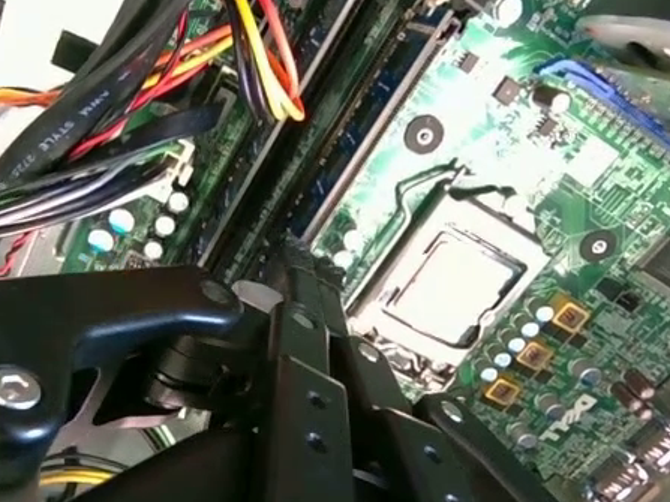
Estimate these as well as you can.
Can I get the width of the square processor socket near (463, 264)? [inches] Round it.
Close to 2 inches.
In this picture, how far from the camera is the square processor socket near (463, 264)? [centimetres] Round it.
About 20 centimetres.
